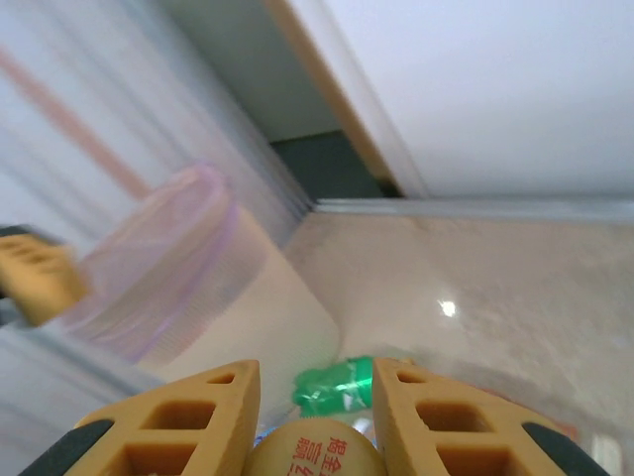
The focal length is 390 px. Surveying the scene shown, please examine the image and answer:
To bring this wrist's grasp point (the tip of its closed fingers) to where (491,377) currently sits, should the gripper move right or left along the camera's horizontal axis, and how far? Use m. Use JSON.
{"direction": "right", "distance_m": 0.195}

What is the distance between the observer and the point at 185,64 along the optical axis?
0.76m

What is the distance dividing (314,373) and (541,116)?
46.3 cm

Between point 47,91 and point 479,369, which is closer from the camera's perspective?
point 479,369

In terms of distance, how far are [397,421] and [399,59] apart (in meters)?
0.62

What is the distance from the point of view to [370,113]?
2.352 ft

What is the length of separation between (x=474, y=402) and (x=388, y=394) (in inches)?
0.60

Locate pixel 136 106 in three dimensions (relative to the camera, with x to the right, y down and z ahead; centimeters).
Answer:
(-33.5, -24.2, 72.9)

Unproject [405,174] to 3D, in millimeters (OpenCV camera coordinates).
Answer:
(185, -125, 792)

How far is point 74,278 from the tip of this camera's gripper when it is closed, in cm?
17.6

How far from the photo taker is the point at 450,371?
459mm

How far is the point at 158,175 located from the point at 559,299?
0.69 m

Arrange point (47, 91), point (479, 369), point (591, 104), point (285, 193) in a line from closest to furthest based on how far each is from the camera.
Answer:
point (479, 369) < point (591, 104) < point (47, 91) < point (285, 193)

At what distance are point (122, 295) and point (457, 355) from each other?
38.0 centimetres

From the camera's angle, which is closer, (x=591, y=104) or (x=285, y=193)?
(x=591, y=104)

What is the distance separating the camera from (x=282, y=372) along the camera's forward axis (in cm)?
52.1

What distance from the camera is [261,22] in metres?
2.75

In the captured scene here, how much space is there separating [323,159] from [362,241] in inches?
99.23

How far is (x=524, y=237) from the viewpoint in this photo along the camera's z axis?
1.739 ft

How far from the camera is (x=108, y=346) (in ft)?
1.29

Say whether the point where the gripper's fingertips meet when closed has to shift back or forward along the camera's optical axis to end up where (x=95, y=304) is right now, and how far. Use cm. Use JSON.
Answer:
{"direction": "forward", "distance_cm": 28.9}

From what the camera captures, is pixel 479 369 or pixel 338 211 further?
pixel 338 211

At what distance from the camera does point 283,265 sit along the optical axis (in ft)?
1.70

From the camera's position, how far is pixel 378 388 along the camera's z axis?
0.266ft

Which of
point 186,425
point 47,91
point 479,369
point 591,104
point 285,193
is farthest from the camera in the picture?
point 285,193

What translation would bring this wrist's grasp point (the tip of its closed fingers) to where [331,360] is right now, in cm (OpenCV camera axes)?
(2.3, 14.4, 46.1)

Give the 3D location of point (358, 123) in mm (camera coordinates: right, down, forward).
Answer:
(84, -218, 759)
